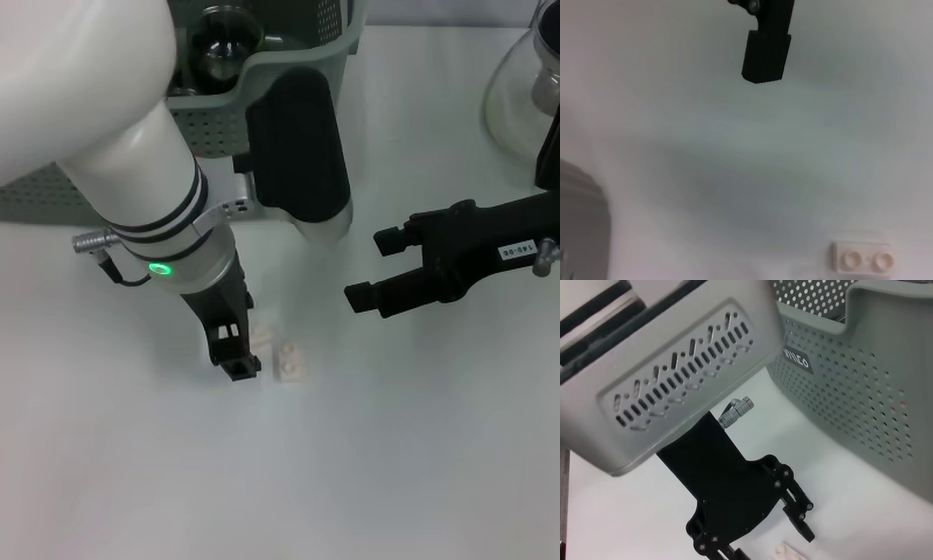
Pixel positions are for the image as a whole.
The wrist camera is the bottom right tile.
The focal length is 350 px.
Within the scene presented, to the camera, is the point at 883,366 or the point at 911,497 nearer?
the point at 883,366

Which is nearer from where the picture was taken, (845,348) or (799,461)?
(845,348)

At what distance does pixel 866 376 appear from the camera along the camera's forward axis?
0.25 meters

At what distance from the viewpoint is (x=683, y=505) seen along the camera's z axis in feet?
1.26

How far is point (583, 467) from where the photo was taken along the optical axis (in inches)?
20.28

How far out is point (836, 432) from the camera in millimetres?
351

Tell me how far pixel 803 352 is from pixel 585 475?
1.193ft

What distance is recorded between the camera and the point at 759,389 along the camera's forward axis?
491mm

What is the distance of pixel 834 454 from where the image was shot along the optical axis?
0.36 m

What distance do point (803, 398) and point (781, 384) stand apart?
0.211ft

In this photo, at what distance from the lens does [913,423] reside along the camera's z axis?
22.9 cm

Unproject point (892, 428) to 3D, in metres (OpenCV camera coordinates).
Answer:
(0.101, 0.005, 0.255)

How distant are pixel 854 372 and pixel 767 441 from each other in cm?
17.5

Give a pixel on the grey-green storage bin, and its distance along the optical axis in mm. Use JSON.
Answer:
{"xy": [862, 379], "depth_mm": 248}

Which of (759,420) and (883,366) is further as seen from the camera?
(759,420)

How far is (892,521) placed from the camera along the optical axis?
0.28 metres

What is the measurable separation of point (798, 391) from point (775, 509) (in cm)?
12.6

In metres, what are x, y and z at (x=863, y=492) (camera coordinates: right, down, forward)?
(0.099, 0.062, 0.313)
